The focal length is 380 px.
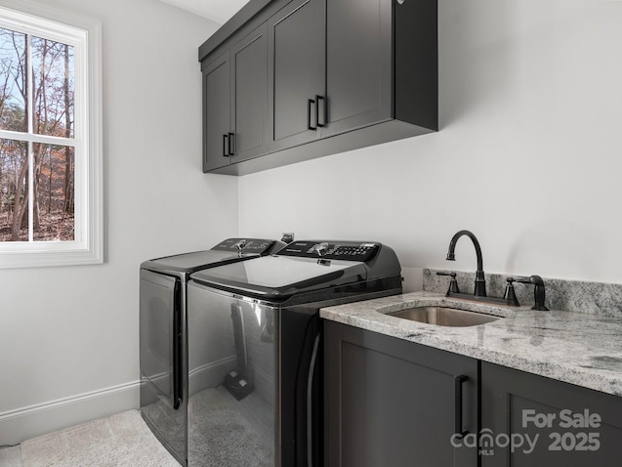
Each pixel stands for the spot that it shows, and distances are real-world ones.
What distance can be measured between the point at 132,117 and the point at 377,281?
210cm

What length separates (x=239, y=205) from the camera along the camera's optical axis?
3.26m

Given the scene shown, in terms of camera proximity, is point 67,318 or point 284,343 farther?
point 67,318

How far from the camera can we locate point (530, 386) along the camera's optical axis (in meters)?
0.88

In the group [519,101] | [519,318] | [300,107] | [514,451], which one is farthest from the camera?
[300,107]

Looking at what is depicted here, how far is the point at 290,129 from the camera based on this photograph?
6.85 ft

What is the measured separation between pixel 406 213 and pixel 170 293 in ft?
4.32

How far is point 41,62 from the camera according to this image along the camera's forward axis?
2.47m

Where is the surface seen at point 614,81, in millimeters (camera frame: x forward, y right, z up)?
(1306, 1032, 516)

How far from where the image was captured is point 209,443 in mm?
1775

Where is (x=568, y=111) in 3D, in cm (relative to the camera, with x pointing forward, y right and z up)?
(141, 95, 45)

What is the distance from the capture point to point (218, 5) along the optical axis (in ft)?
9.19

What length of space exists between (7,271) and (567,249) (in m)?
2.86

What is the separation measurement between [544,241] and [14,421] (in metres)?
2.95

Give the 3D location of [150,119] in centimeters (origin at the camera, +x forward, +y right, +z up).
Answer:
(277, -116, 82)

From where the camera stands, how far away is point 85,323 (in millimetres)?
2518

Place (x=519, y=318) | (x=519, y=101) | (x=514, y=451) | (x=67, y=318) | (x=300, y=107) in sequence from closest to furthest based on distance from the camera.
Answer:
(x=514, y=451)
(x=519, y=318)
(x=519, y=101)
(x=300, y=107)
(x=67, y=318)

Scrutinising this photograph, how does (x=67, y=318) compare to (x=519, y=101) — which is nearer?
(x=519, y=101)

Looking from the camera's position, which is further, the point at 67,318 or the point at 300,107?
the point at 67,318

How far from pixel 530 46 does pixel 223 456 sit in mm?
2127

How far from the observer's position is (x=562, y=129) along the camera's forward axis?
143 centimetres

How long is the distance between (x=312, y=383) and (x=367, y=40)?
1.42m

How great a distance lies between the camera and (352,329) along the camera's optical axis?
1.33 metres
